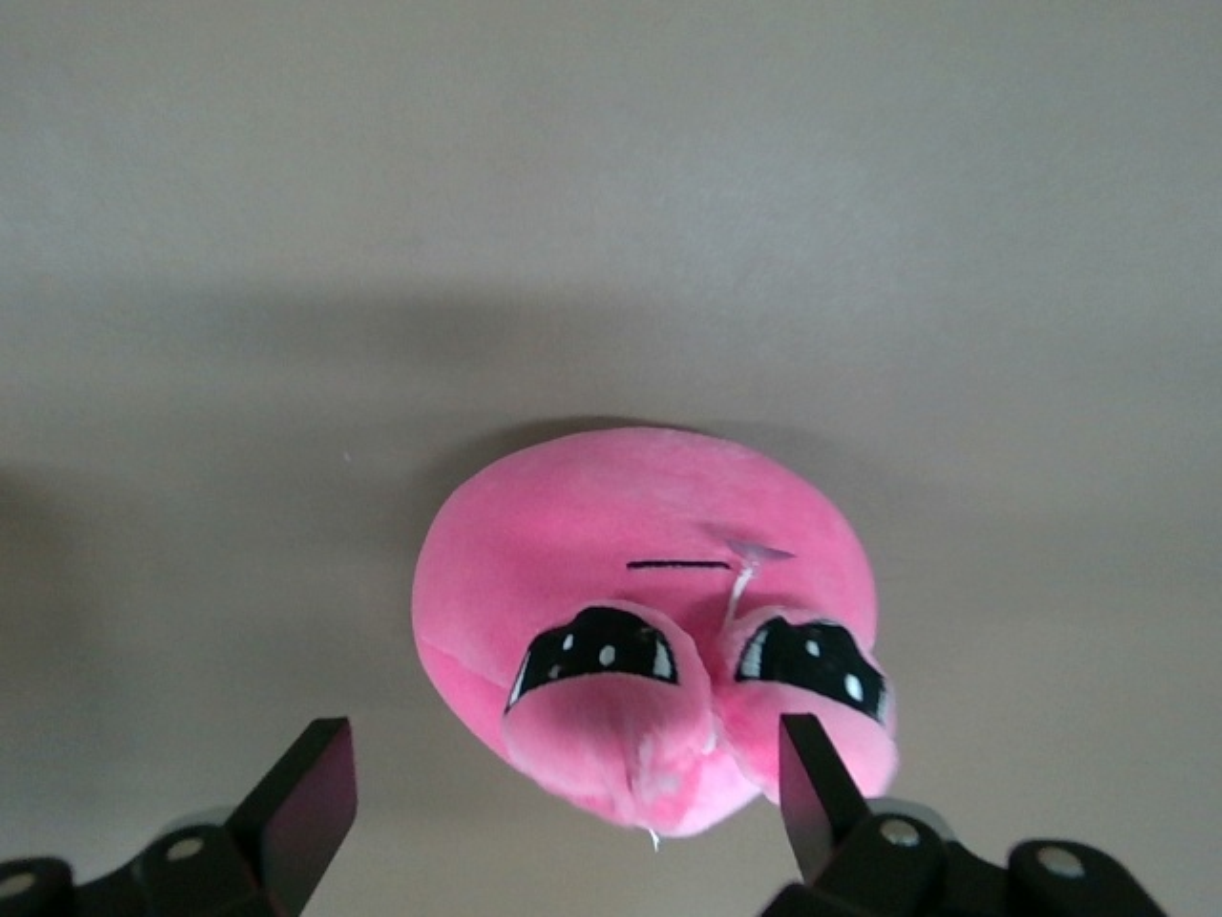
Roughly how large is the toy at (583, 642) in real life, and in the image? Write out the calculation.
Real size ≈ 16.9 cm
Opposite edges: (426, 668), (872, 595)
Size in the image = sqrt((872 - 426)^2 + (668 - 595)^2) = 452 px
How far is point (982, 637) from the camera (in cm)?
38.4
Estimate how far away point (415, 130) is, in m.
0.321
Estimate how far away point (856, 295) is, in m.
0.340
